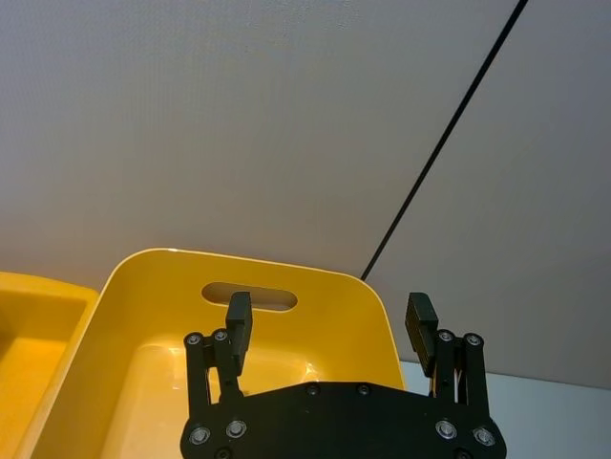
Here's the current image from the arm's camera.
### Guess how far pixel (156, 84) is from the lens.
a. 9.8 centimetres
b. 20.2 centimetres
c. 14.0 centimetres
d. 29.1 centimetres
b

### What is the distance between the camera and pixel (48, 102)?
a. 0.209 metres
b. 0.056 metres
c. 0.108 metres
a

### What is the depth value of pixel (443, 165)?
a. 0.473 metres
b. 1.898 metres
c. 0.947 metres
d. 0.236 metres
d

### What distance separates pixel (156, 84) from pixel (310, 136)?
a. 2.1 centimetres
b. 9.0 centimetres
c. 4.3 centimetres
b

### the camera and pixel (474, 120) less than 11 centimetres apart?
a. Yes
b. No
b

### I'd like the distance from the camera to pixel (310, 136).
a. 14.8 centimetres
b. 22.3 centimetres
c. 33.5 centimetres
b

